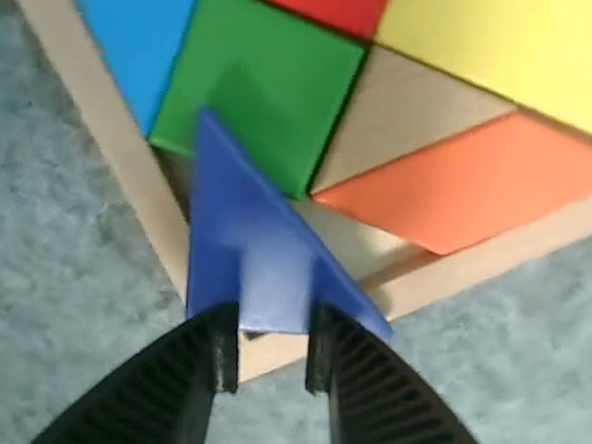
The segment joining the light blue triangle near (123,3) and the square wooden tray near (70,40) has a length of 1.4 cm.
The yellow triangle near (520,16) and the dark blue triangle near (253,253) are 7.5 cm apart.
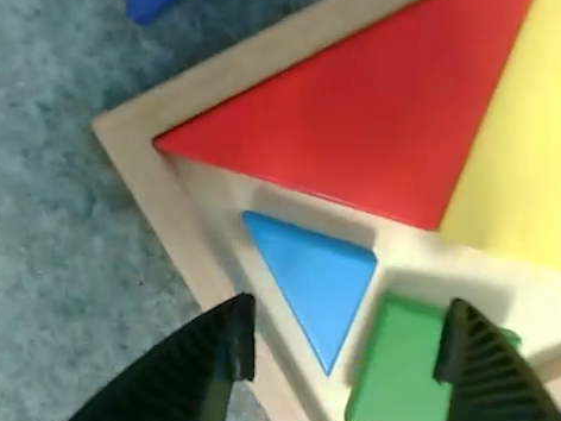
The segment joining the wooden tray near (165,224) and the point at (423,163) has a length of 6.3 cm.
The point at (89,96) and the point at (365,320) are 8.8 cm apart.
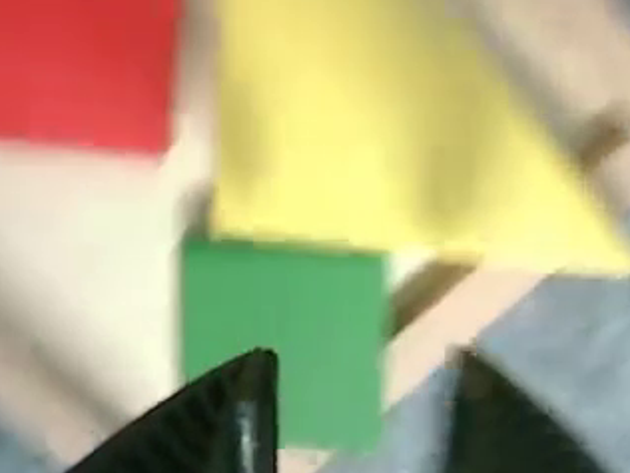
The segment joining the point at (325,58) and the yellow triangle near (357,88) has a length of 0.7 cm.
The point at (238,0) and the point at (80,390) are 7.7 cm apart.
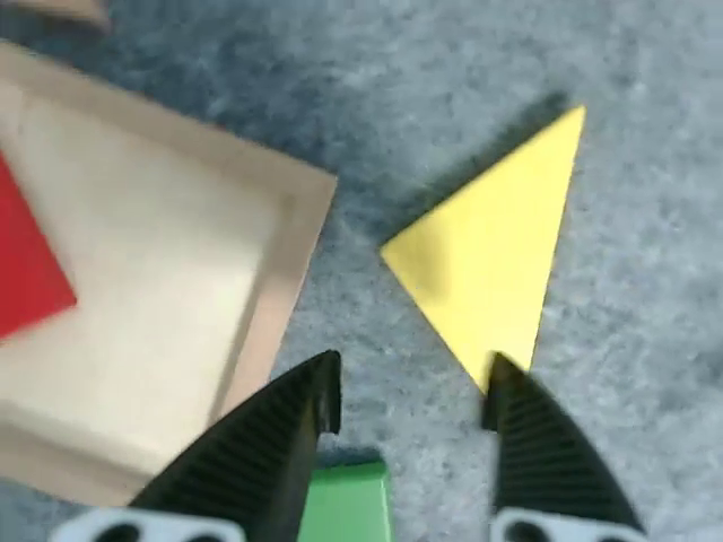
The segment joining the tray near (288,265) and the point at (598,491) has a length of 9.8 cm.
The point at (109,131) and the point at (254,143) are 4.2 cm apart.
